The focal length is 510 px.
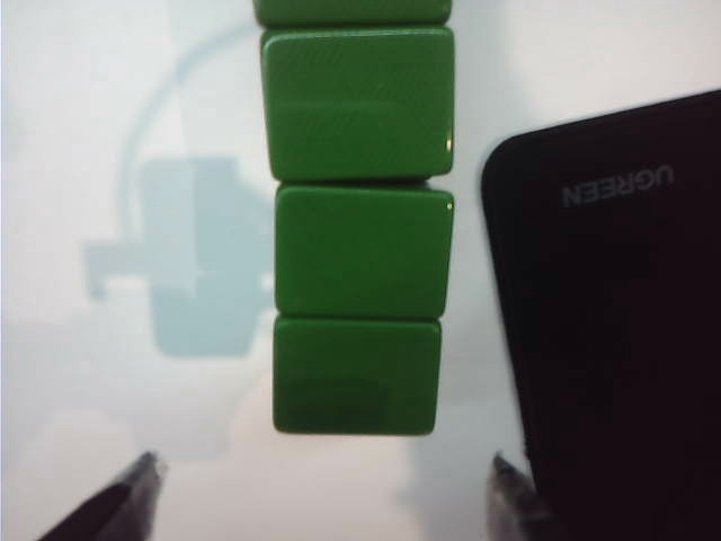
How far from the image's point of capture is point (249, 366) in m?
0.177

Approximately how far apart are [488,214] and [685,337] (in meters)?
0.082

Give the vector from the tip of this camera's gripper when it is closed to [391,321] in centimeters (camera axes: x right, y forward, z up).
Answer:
(1.5, 3.4, 2.5)

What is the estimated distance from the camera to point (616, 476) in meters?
0.189

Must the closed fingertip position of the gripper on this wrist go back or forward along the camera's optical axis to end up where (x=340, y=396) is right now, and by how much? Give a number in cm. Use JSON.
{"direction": "forward", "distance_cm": 3.8}

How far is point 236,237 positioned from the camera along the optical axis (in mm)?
166

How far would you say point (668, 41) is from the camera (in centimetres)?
15.7

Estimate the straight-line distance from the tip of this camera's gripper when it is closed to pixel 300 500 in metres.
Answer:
0.108

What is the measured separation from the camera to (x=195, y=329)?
173mm

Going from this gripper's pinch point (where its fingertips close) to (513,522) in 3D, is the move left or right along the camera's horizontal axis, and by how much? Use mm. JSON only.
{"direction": "right", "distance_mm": 32}

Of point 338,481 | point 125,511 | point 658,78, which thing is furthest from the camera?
point 338,481

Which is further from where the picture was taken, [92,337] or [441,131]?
[92,337]

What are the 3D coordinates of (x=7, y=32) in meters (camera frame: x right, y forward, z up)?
(-0.106, 0.148, 0.070)

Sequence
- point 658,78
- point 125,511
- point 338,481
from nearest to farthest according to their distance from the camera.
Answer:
point 125,511 → point 658,78 → point 338,481

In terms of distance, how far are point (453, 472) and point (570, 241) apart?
94mm

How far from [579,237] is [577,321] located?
29 mm

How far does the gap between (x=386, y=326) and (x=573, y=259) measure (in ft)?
0.249

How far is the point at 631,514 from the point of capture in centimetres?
19.3

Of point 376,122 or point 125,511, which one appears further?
point 376,122

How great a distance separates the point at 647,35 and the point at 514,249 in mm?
75

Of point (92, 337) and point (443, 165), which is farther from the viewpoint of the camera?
point (92, 337)

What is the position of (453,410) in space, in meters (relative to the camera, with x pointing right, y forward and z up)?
(0.030, 0.184, -0.050)

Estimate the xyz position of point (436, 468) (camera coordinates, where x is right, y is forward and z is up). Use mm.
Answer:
(25, 189, -73)

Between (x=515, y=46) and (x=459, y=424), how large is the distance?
0.127 m

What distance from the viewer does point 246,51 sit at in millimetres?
152

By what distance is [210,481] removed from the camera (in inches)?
7.35

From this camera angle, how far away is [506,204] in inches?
6.41
